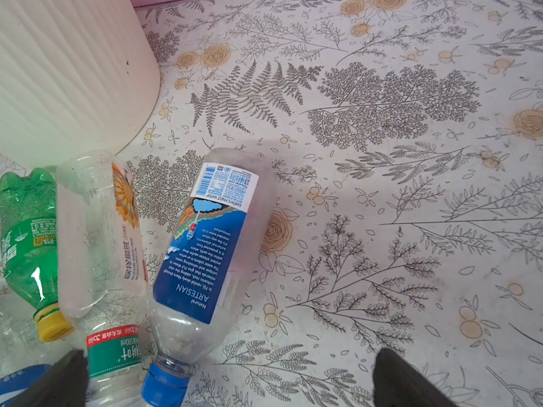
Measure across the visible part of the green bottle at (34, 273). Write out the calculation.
Real size ~ 15.0 cm
Opposite edges: (23, 177), (43, 341)
Size in the image = sqrt((43 - 23)**2 + (341 - 177)**2) = 165 px
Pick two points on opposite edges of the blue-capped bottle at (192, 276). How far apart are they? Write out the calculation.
Real size ~ 6.3 cm
Opposite edges: (160, 266), (244, 293)
Size in the image = sqrt((244 - 160)**2 + (293 - 266)**2) = 88 px
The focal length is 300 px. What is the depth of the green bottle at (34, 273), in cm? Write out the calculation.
Distance = focal length * real size / size in the image = 300 * 15.0 / 165 = 27.3 cm
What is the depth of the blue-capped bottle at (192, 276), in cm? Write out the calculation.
Distance = focal length * real size / size in the image = 300 * 6.3 / 88 = 21.5 cm
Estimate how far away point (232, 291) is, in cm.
20.6
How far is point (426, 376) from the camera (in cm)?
20.1
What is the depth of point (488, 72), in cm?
28.1
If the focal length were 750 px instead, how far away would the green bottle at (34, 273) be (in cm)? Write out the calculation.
Distance = focal length * real size / size in the image = 750 * 15.0 / 165 = 68.2 cm
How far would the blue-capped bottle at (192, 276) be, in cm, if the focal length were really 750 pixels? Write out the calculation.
Distance = focal length * real size / size in the image = 750 * 6.3 / 88 = 53.7 cm
